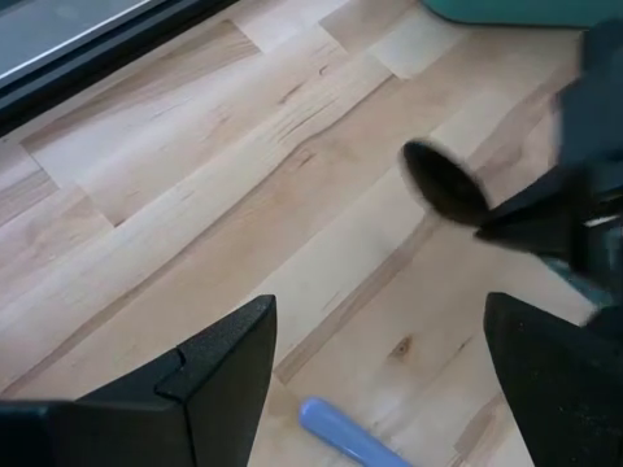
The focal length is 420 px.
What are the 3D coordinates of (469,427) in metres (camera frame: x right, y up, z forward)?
(0.097, -0.119, 0.250)

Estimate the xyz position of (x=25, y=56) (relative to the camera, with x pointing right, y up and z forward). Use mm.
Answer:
(-188, 117, 291)

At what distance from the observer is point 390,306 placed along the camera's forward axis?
27.1cm

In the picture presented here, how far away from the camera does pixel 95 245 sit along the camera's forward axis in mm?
267

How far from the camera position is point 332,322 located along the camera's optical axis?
264mm

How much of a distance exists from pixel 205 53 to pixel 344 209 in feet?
0.520

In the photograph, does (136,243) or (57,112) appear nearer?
(136,243)

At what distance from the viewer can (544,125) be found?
330 mm

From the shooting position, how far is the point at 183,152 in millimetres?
293

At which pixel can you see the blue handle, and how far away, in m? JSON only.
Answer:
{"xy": [347, 432], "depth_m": 0.238}

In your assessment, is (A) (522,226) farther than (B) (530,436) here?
Yes

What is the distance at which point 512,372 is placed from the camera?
0.089 m

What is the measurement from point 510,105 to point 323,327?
23.6 centimetres

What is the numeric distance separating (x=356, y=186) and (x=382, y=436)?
0.163 meters

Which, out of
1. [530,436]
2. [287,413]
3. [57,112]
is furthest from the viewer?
[57,112]

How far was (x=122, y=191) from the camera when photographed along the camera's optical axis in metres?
0.280

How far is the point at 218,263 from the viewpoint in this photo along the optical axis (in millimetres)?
270

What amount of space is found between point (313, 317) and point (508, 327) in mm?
182
